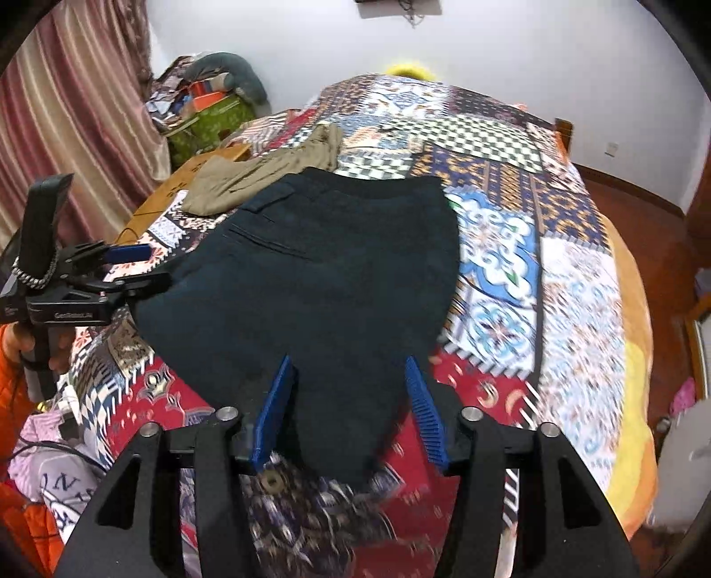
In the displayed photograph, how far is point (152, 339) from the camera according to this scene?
0.495 ft

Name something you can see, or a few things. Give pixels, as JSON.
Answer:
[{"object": "curtain", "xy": [67, 125]}]

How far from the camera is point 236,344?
14.7 centimetres

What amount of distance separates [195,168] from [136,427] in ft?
3.00

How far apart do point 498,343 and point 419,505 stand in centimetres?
13.1

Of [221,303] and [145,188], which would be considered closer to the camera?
[221,303]

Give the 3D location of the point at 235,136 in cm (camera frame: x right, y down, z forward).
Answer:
(-47.6, -67.7, 96.3)

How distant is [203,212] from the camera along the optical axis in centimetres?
41.5

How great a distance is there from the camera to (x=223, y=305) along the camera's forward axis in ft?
0.55

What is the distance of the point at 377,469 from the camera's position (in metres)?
0.11

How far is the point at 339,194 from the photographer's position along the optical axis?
0.23m

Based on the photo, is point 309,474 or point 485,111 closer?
point 309,474

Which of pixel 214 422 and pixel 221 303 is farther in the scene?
pixel 221 303

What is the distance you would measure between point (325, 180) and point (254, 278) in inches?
5.09

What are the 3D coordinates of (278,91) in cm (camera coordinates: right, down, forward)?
(-42.8, -127.1, 133.3)

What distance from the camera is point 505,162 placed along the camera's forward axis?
328mm

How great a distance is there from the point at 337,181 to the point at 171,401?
0.23 meters

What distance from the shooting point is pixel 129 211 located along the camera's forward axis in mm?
1217
